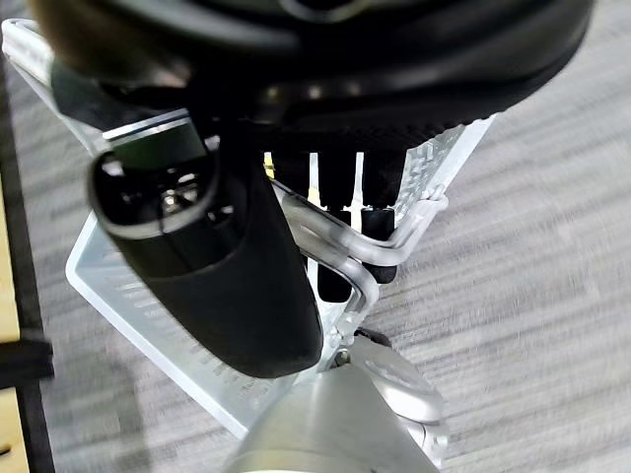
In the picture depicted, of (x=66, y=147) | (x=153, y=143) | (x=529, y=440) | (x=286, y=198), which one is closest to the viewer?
(x=153, y=143)

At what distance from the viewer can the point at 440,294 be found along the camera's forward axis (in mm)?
612

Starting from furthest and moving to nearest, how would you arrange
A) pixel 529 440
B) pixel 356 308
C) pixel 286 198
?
pixel 529 440
pixel 356 308
pixel 286 198

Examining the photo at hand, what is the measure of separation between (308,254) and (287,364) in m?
0.039

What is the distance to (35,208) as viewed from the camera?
72.6 centimetres

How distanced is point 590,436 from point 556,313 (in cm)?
23.2

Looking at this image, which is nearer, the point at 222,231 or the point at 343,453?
the point at 222,231

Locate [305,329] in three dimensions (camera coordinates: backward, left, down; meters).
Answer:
(-0.081, 0.003, 0.023)

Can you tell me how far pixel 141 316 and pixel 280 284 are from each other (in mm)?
316

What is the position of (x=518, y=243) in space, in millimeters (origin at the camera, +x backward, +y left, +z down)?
(-616, -420, -3)

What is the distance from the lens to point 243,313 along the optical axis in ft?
0.224

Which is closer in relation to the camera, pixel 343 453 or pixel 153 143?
pixel 153 143

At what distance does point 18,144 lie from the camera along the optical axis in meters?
0.761

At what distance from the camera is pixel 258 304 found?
0.068 m

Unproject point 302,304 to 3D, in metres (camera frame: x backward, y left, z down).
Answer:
(-0.077, 0.003, 0.016)

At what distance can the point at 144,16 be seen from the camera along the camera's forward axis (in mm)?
41

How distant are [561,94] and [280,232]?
0.880 m

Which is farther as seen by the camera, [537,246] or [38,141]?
[38,141]

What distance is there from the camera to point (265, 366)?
3.27 inches

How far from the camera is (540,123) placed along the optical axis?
653 millimetres

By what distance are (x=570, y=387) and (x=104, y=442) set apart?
0.950 m

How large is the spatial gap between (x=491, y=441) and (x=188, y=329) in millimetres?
707

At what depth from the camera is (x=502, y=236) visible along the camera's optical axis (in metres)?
0.621
